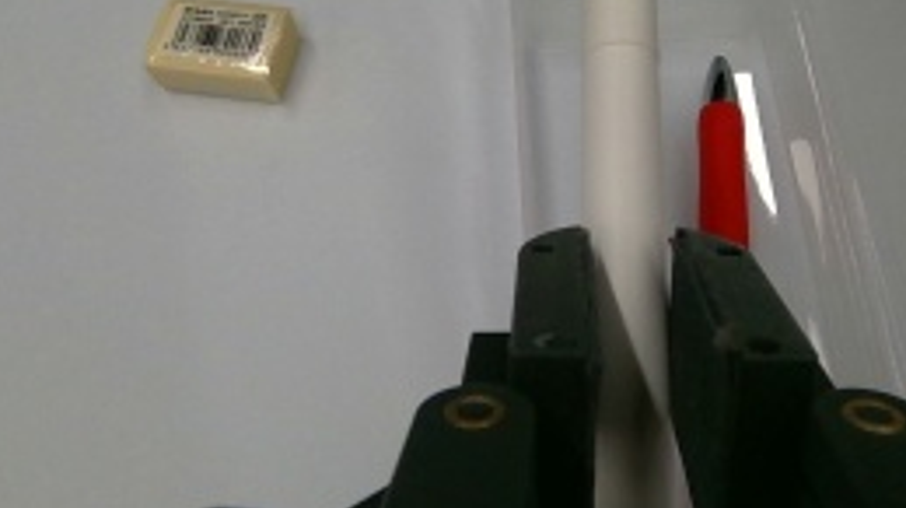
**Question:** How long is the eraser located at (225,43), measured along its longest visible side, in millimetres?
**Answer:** Somewhere around 35 mm.

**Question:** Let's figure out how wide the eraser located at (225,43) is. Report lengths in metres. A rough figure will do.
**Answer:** That'd be about 0.02 m.

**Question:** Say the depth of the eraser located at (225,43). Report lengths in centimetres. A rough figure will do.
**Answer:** About 19 cm from the camera.

